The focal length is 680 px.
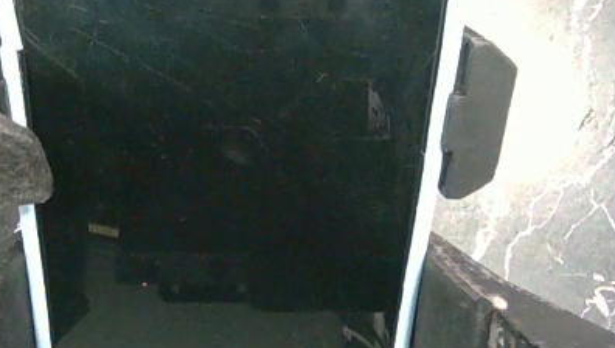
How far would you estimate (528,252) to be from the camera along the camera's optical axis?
1.354 ft

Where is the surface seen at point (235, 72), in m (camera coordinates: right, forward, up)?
(-0.012, 0.109, 0.017)

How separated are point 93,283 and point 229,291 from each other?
1.00 inches

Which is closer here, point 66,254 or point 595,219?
point 66,254

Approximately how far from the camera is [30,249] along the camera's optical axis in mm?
119

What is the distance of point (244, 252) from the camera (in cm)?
12.4

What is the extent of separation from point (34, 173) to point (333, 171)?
0.049 meters

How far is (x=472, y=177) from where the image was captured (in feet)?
0.388

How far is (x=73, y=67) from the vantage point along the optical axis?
10.7cm

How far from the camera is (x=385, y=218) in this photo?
0.401 ft

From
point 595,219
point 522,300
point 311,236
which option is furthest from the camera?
point 595,219

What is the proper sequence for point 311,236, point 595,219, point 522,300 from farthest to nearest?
point 595,219 → point 311,236 → point 522,300

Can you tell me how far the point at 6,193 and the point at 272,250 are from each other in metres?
0.047

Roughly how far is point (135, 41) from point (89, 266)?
44mm

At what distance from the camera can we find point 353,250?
0.410 feet

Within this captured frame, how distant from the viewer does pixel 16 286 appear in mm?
117

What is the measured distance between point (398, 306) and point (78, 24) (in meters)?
0.077

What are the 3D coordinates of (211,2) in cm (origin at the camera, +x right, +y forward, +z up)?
(-1.5, 10.4, 2.7)

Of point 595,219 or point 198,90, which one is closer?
point 198,90

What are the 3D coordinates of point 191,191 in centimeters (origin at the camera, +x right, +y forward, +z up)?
(-2.1, 11.8, -0.3)

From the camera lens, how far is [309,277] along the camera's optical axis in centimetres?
12.7

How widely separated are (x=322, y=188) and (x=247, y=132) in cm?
1.7
